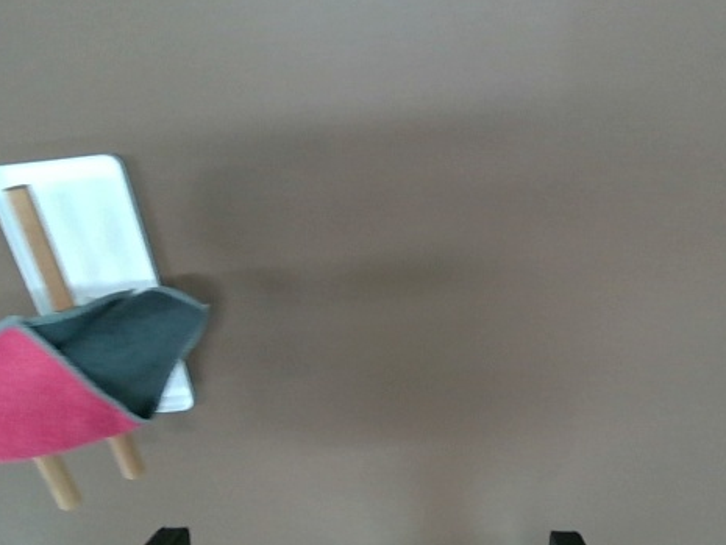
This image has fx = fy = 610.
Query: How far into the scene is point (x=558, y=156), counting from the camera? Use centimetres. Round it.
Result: 48
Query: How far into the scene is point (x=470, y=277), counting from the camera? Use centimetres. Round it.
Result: 53
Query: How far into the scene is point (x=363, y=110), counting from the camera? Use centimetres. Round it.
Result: 48
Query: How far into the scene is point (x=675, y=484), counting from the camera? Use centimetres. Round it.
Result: 61
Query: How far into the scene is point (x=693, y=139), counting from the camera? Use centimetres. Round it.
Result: 48
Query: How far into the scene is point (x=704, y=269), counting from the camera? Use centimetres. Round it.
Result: 52
